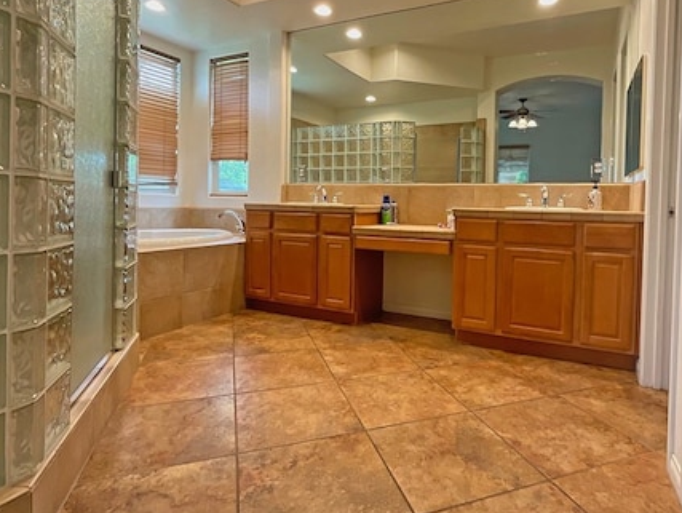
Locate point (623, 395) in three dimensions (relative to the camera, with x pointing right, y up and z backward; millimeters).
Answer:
(1376, -663, -2007)

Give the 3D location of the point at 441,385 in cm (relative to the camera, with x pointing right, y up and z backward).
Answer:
(52, -64, -219)

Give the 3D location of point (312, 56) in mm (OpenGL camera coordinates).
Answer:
(-246, 1821, -3717)

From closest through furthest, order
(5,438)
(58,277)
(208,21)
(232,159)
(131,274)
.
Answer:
(5,438)
(58,277)
(131,274)
(208,21)
(232,159)

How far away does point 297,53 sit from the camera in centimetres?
375

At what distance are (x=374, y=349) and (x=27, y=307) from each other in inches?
74.4

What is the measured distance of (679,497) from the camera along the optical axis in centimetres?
130

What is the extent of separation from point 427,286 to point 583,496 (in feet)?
6.98

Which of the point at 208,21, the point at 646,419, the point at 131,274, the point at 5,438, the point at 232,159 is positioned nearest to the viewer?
the point at 5,438

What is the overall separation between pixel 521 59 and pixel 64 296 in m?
3.06

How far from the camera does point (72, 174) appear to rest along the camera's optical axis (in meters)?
1.53

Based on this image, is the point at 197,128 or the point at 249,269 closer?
the point at 249,269

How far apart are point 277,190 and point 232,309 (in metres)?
1.09

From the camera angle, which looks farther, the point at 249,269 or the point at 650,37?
the point at 249,269

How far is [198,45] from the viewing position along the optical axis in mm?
4192

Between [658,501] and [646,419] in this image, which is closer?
[658,501]

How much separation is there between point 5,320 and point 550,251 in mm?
2394

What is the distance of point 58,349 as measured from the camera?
1455 mm

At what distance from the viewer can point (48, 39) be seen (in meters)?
1.22

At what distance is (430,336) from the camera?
9.82ft

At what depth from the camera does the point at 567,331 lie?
7.86 ft

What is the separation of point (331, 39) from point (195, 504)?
3.43m

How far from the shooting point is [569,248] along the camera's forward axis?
2.33m
